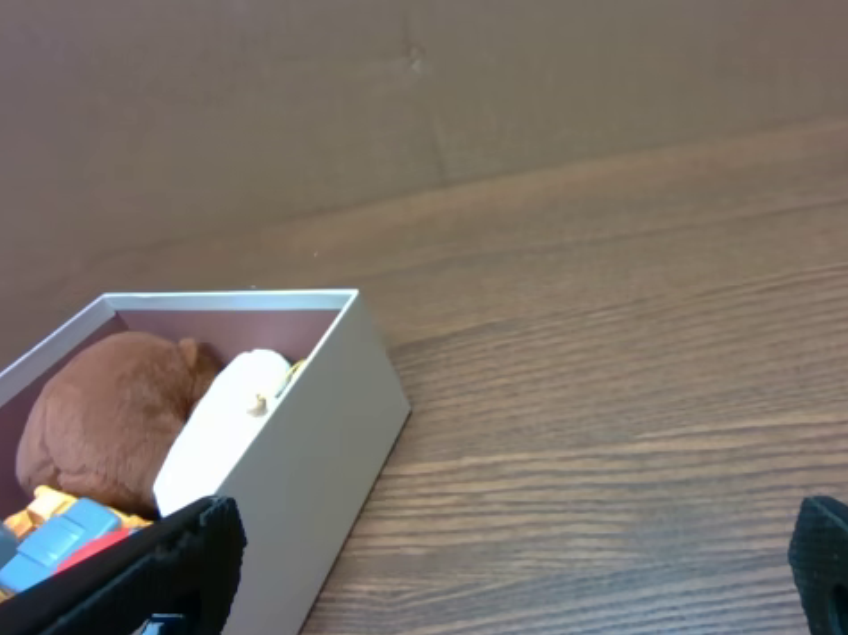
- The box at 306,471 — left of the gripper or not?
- Yes.
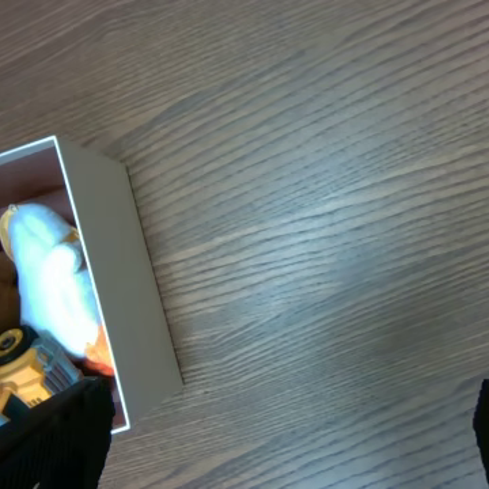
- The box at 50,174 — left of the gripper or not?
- Yes.
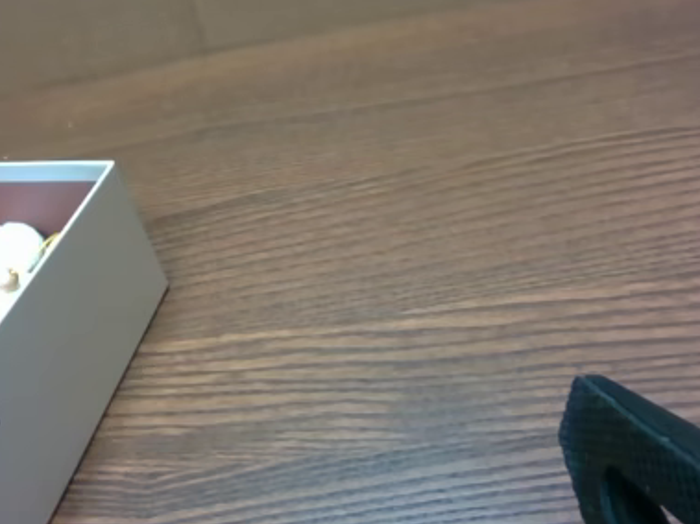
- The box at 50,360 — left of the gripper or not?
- Yes.
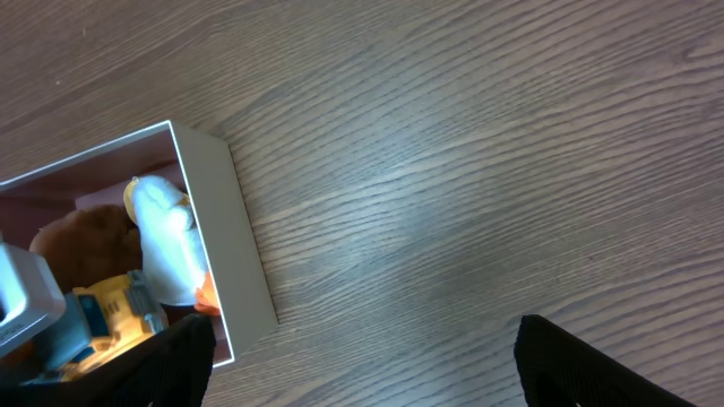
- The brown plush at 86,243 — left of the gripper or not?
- Yes.
